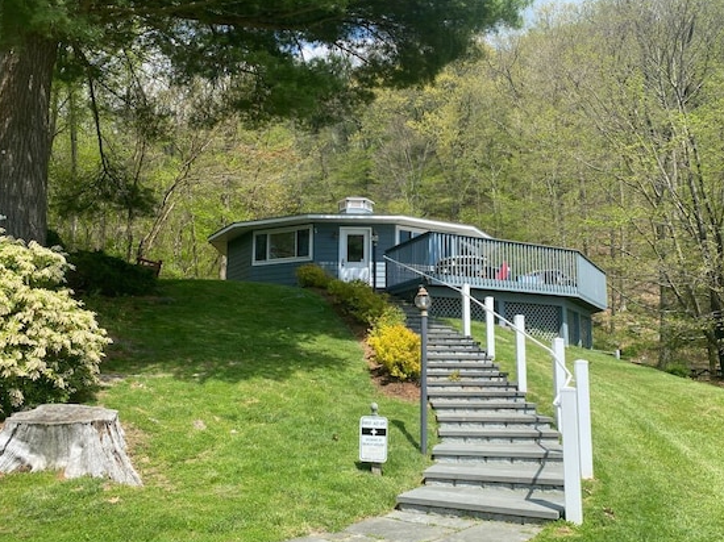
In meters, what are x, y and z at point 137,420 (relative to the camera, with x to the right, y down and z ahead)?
(-2.47, 1.65, 6.74)

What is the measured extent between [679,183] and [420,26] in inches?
439

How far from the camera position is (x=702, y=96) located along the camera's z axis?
643 inches

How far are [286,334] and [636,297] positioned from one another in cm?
1815

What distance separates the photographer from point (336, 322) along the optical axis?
506 inches

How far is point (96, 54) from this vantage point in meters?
11.0

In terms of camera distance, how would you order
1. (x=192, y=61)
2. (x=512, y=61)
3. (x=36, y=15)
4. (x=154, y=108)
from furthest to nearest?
1. (x=512, y=61)
2. (x=154, y=108)
3. (x=192, y=61)
4. (x=36, y=15)

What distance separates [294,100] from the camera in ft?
32.5

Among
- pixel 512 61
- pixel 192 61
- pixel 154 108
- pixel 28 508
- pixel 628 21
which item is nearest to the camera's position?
pixel 28 508

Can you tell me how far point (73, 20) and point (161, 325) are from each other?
18.4 ft

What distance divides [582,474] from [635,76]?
13.7 metres

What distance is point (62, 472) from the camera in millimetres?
5483

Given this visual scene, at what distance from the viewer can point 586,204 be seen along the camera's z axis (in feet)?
86.0

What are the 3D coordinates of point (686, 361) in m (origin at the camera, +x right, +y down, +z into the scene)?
(13.84, 3.85, 25.23)

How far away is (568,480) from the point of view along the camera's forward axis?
16.4 feet

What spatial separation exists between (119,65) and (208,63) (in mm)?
2573

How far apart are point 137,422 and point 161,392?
95 centimetres

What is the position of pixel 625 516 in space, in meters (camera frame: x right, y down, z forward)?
(2.24, 2.09, 5.04)

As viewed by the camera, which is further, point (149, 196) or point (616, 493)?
point (149, 196)

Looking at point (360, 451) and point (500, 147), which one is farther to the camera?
point (500, 147)

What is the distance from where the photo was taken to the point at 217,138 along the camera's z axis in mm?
23235

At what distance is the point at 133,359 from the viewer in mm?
8782

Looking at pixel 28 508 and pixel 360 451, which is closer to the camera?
pixel 28 508
